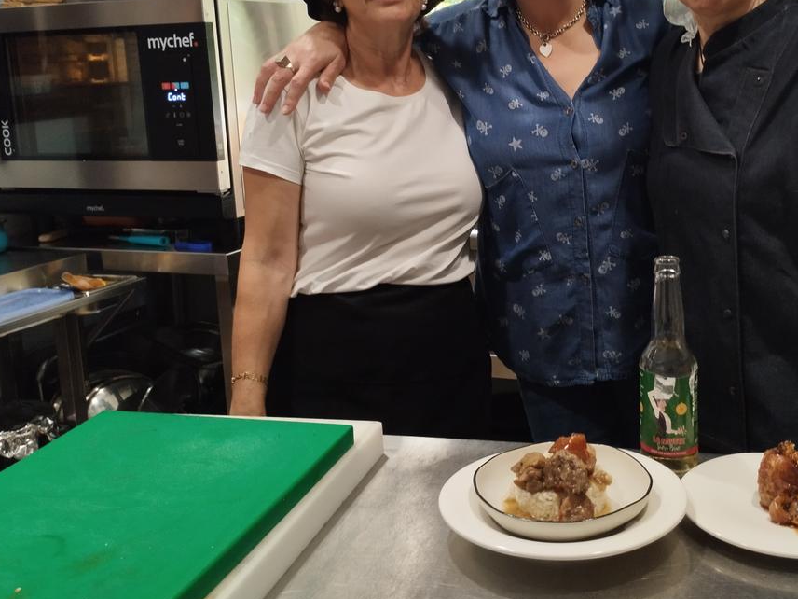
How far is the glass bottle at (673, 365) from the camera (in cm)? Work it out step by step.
Opposite edges: (670, 255), (670, 468)
Actual size ≈ 22.7 cm
Size in the image = 468 - 255 = 213 px
Focal length ≈ 870 px
Distance = focal length · actual size / size in the image = 870 · 22.7 / 213 = 92.7 cm
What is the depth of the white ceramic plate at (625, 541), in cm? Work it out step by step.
Opposite edges: (439, 511), (686, 503)
Actual size ≈ 22.3 cm
Size in the image = √((686 - 439)² + (511 - 503)²) = 247 px
Distance = focal length · actual size / size in the image = 870 · 22.3 / 247 = 78.5 cm
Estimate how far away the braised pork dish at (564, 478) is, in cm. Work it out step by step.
Opposite edges: (512, 480), (612, 480)
Actual size ≈ 9.3 cm
Size in the image = 612 - 512 = 100 px
Distance = focal length · actual size / size in the image = 870 · 9.3 / 100 = 80.9 cm
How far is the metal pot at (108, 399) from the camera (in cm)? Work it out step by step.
Opposite edges: (53, 402), (153, 386)
Actual size ≈ 27.1 cm
Size in the image = √((153 - 53)² + (402 - 386)²) = 101 px
Distance = focal length · actual size / size in the image = 870 · 27.1 / 101 = 233.4 cm
